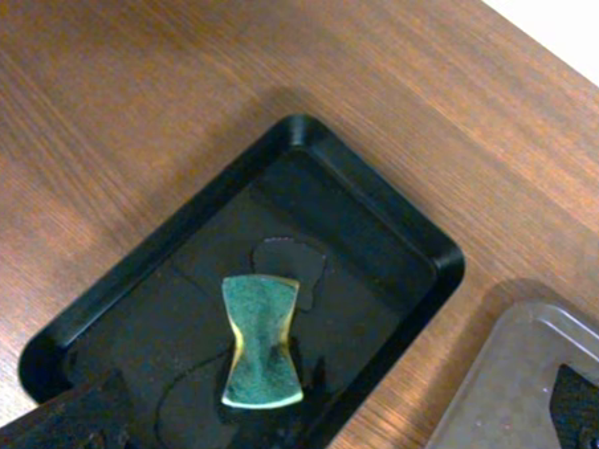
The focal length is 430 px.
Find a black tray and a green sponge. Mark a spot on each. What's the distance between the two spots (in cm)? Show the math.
Black tray: at (297, 194), depth ≈ 36.4 cm
Green sponge: at (261, 386), depth ≈ 29.2 cm
Offset across the image ≈ 13.9 cm
Depth offset = 36.4 - 29.2 = 7.2 cm
Total distance = √(offset across the image² + depth offset²) = √(13.9² + 7.2²) = 15.7 cm
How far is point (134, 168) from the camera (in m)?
0.35
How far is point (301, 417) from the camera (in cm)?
31.8
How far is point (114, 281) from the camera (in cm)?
29.9
